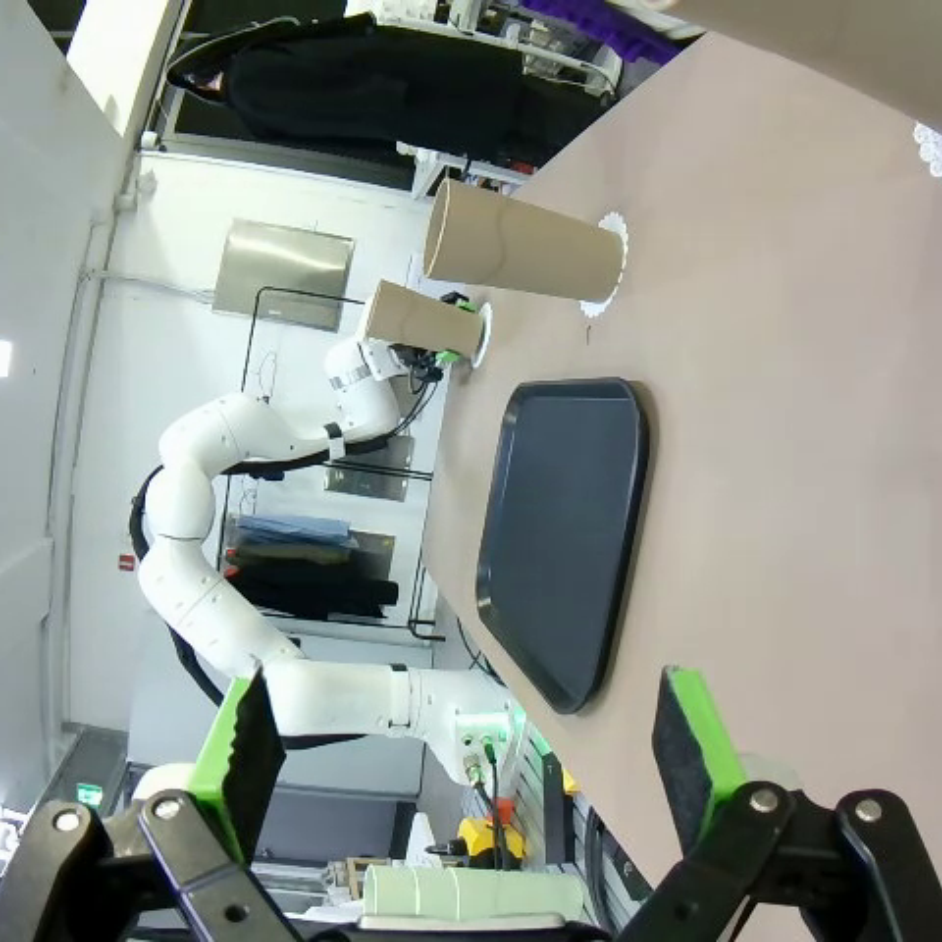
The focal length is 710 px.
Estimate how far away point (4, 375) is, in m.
2.981
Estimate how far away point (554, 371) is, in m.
0.694
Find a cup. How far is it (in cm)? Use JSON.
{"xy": [493, 240], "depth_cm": 53.9}
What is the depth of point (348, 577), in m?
4.231
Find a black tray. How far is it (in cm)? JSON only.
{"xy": [572, 460], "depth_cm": 60.9}
